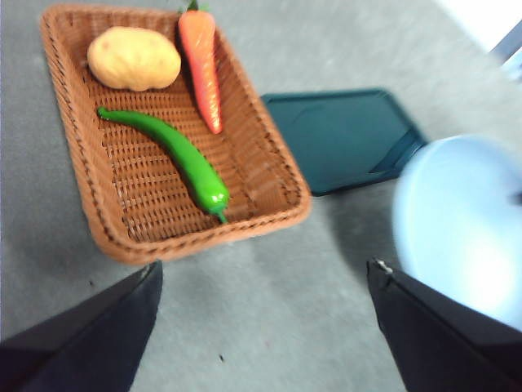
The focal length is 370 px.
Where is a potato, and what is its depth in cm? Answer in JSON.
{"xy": [132, 57], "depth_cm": 36.8}
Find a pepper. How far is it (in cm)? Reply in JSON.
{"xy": [175, 152], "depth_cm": 36.0}
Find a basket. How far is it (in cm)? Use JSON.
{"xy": [90, 188], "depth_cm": 28.4}
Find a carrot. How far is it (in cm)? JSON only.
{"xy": [202, 69], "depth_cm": 41.0}
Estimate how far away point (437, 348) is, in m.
0.09
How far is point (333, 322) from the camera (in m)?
0.36
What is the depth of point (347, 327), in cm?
36.8
